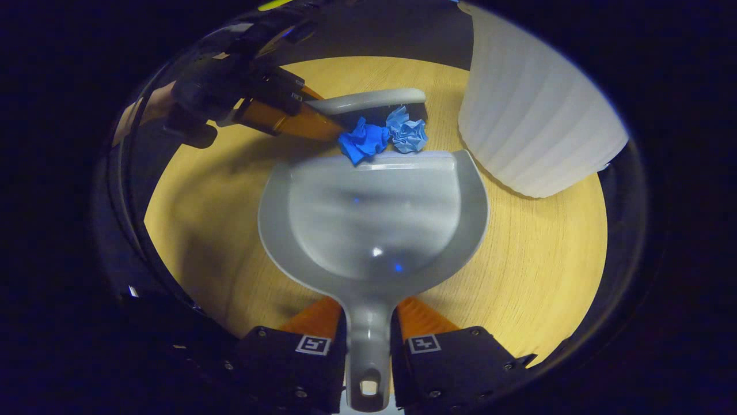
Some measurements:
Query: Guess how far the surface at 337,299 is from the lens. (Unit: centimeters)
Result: 11.5 centimeters, roughly.
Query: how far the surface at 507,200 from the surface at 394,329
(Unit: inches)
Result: Around 7.8 inches, point to point.
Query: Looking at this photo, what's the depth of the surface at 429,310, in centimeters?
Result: Approximately 10.2 centimeters.
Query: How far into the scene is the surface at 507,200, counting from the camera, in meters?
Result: Close to 0.175 meters.
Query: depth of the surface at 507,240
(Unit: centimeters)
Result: It's 16.0 centimeters away.
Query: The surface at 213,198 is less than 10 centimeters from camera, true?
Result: nope
